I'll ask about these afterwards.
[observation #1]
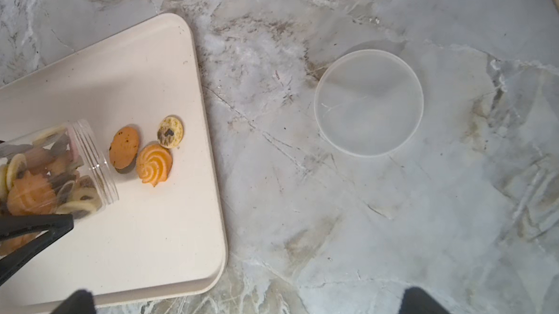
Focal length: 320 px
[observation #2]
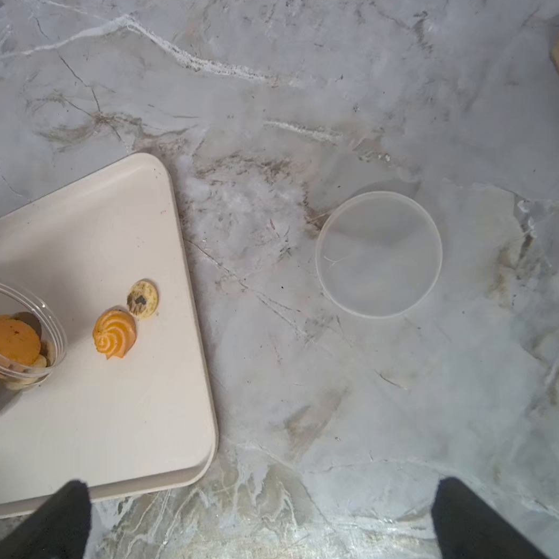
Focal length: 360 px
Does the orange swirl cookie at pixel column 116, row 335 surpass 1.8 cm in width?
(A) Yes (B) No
(A)
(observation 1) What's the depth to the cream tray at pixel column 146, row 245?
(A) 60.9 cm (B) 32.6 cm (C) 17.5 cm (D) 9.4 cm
(B)
